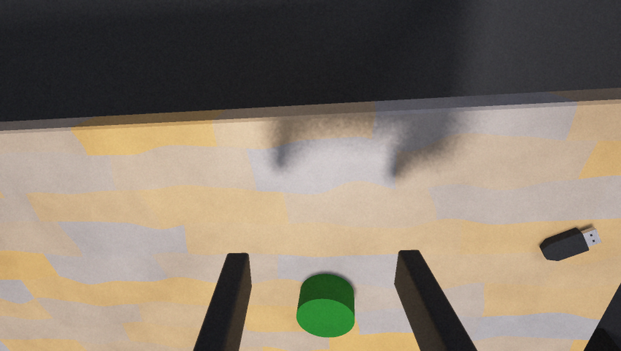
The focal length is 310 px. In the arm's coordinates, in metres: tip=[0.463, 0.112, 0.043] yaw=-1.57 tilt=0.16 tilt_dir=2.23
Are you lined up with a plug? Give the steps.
Plug: pixel (569, 243)
Spot straight below the gripper: (330, 180)
Gap right in the picture ≈ 0.175 m
Gap up in the picture ≈ -0.037 m
Picture right, in the arm's axes = (cos(yaw), sin(yaw)) = (cos(-1.57), sin(-1.57)) = (0.001, -1.000)
Picture up, in the arm's axes = (-sin(yaw), cos(yaw)) = (1.000, 0.001)
Move = gap right × picture right + gap up × picture up = 0.175 × (0.001, -1.000) + (-0.037) × (1.000, 0.001) = (-0.037, -0.175) m
Target = tip + move = (0.463, 0.112) + (-0.037, -0.175) = (0.426, -0.063) m
Length of the move = √((-0.037)² + (-0.175)²) = 0.179 m
Lined up (within 0.02 m)? 0.179 ≥ 0.02, so no
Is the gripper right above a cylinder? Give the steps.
Cylinder: pixel (326, 306)
Spot straight below the gripper: (330, 180)
Gap right in the picture ≈ 0.002 m
Gap up in the picture ≈ -0.103 m
Picture right, in the arm's axes = (cos(yaw), sin(yaw)) = (cos(-1.57), sin(-1.57)) = (0.001, -1.000)
Picture up, in the arm's axes = (-sin(yaw), cos(yaw)) = (1.000, 0.001)
Move = gap right × picture right + gap up × picture up = 0.002 × (0.001, -1.000) + (-0.103) × (1.000, 0.001) = (-0.103, -0.002) m
Target = tip + move = (0.463, 0.112) + (-0.103, -0.002) = (0.360, 0.110) m
Length of the move = √((-0.103)² + (-0.002)²) = 0.103 m
Lined up (within 0.02 m)? 0.103 ≥ 0.02, so no
